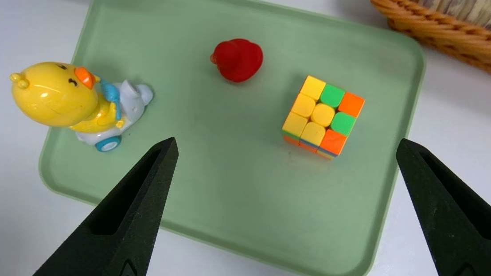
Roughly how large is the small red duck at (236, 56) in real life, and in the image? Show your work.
True span ~ 4.5 cm
Edge pixels: (222, 42), (254, 74)
Span in the image = sqrt((254 - 222)**2 + (74 - 42)**2) = 45 px
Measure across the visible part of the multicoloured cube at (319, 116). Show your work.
True span ~ 5.5 cm
Edge pixels: (293, 104), (350, 132)
Span in the image = sqrt((350 - 293)**2 + (132 - 104)**2) = 64 px
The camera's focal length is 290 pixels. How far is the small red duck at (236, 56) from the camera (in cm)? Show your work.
Distance = focal length * true span / span in the image = 290 * 4.5 / 45 = 29.0 cm
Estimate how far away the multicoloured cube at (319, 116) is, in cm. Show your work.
Distance = focal length * true span / span in the image = 290 * 5.5 / 64 = 24.9 cm
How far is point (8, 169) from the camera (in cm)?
34.3
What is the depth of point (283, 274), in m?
0.300
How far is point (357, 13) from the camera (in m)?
0.314
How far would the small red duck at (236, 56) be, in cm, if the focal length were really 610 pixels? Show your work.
Distance = focal length * true span / span in the image = 610 * 4.5 / 45 = 61.0 cm
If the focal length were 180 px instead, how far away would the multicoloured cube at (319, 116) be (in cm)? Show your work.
Distance = focal length * true span / span in the image = 180 * 5.5 / 64 = 15.5 cm
